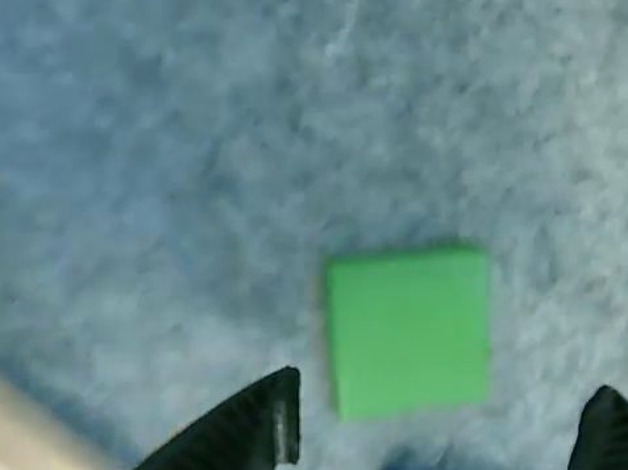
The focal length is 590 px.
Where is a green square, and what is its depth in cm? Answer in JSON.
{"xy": [408, 313], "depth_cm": 12.9}
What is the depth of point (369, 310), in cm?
12.6
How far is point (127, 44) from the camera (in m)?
0.113
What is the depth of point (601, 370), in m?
0.153
